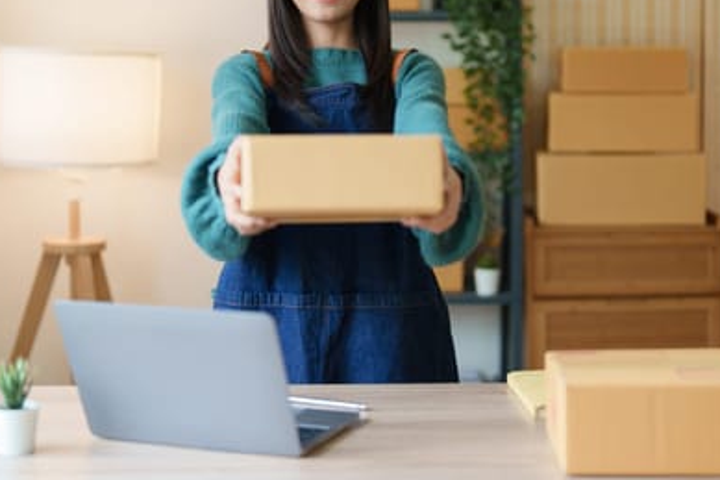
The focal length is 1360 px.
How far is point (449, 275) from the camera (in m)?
4.309
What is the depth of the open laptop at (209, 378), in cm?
152.2
